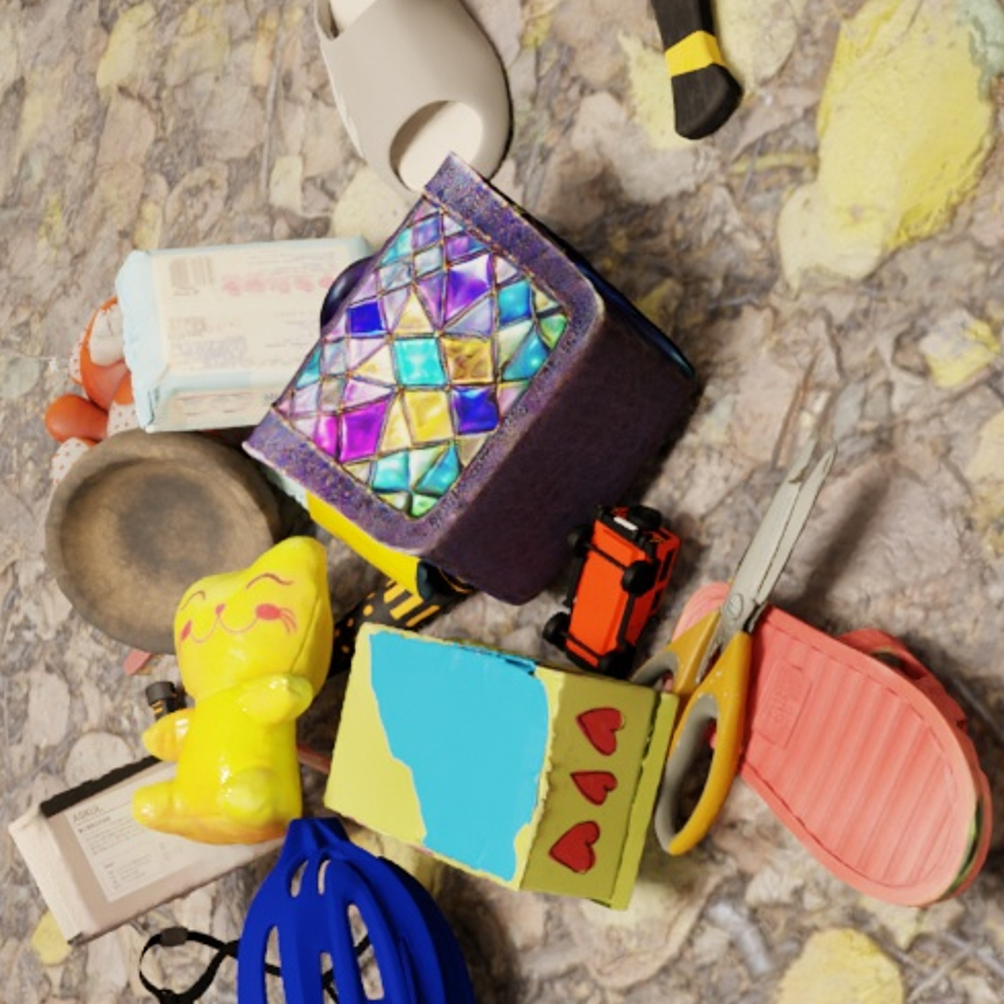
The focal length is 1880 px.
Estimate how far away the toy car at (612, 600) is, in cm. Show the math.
Edge pixels: (650, 507), (579, 667)
Physical size across the line of sight ≈ 9.7 cm
Size in the image = √((650 - 579)² + (667 - 507)²) = 175 px
Depth = focal length · physical size / size in the image = 1880 · 9.7 / 175 = 104.2 cm
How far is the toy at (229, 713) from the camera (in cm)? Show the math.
Edge pixels: (286, 539), (227, 845)
Physical size across the line of sight ≈ 19.3 cm
Size in the image = √((286 - 227)² + (845 - 539)²) = 312 px
Depth = focal length · physical size / size in the image = 1880 · 19.3 / 312 = 116.3 cm
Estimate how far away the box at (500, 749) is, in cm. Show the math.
Edge pixels: (337, 729), (652, 805)
Physical size across the line of sight ≈ 18.0 cm
Size in the image = √((652 - 337)² + (805 - 729)²) = 324 px
Depth = focal length · physical size / size in the image = 1880 · 18.0 / 324 = 104.4 cm
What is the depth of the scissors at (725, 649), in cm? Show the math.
Edge pixels: (816, 442), (687, 853)
Physical size across the line of sight ≈ 22.1 cm
Size in the image = √((816 - 687)² + (853 - 442)²) = 431 px
Depth = focal length · physical size / size in the image = 1880 · 22.1 / 431 = 96.4 cm
